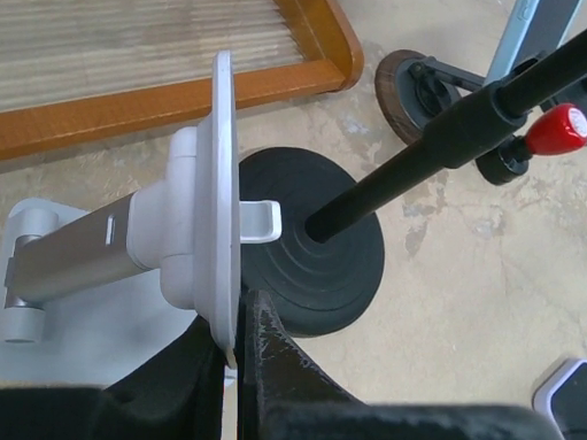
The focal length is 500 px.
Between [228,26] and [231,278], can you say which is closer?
[231,278]

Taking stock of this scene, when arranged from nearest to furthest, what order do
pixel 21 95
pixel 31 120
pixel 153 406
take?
pixel 153 406 < pixel 31 120 < pixel 21 95

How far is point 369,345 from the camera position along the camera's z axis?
0.297 meters

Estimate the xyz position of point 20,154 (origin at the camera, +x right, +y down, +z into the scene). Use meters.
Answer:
(-0.118, -0.028, 0.207)

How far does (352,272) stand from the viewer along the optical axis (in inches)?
11.22

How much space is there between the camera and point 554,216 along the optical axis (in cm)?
44.8

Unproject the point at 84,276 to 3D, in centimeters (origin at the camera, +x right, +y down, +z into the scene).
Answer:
(-6.2, 1.7, 14.2)

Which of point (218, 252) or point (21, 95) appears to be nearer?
point (218, 252)

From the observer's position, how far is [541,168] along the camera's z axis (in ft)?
1.518

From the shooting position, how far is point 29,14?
248 mm

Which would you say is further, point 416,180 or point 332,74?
point 332,74

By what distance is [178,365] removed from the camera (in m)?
0.089

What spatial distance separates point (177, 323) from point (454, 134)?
0.475 ft

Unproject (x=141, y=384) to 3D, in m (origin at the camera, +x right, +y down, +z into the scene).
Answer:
(-0.025, 0.027, 0.080)

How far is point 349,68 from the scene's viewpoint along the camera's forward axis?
1.038 ft

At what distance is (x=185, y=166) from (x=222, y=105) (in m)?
0.018

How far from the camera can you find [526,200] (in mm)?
433

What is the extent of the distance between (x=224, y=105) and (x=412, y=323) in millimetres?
254

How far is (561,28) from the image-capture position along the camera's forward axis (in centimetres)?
32.0

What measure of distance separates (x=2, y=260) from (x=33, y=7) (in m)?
0.141

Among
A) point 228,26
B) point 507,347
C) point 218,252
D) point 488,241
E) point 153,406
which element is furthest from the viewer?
point 488,241

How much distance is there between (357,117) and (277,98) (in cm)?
8.4

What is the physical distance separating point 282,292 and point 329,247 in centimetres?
4.0
